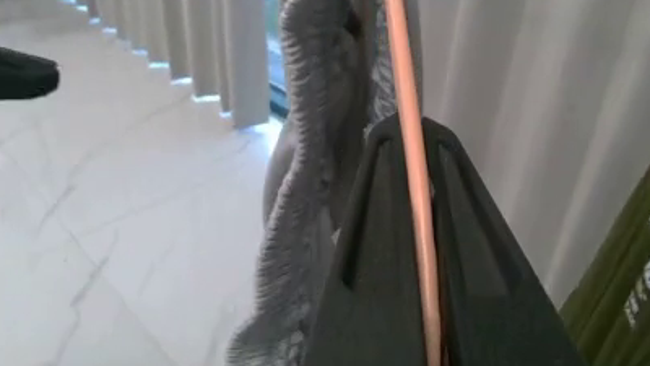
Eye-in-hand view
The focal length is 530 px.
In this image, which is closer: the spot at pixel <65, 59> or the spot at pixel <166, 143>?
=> the spot at pixel <166, 143>
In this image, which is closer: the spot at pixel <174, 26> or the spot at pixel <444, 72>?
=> the spot at pixel <444, 72>
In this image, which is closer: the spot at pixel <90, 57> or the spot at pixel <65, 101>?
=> the spot at pixel <65, 101>
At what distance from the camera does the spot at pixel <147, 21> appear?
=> 2.43 m
